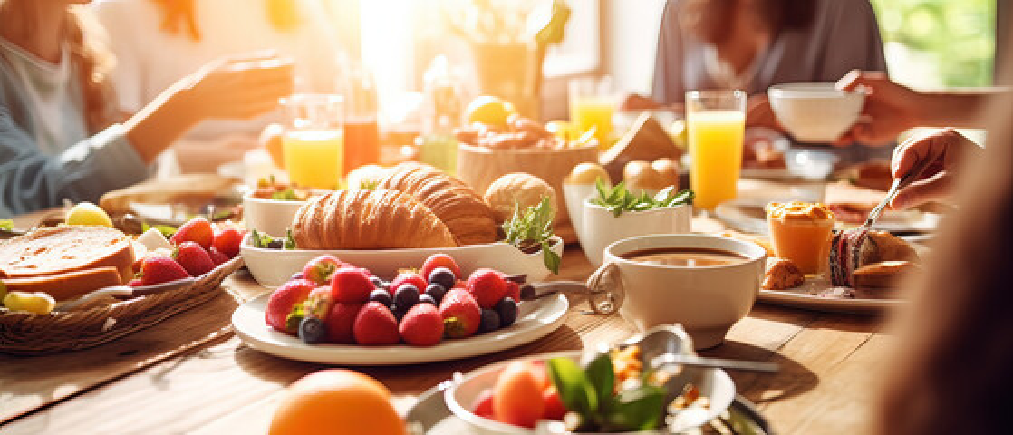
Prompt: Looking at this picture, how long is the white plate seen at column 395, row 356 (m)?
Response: 0.233

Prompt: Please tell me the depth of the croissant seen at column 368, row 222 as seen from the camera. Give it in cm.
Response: 120.3

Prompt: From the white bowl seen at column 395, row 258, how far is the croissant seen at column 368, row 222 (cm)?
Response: 3.8

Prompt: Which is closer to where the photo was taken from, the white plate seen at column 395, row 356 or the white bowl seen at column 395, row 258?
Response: white plate

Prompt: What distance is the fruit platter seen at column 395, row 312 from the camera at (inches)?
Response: 41.6

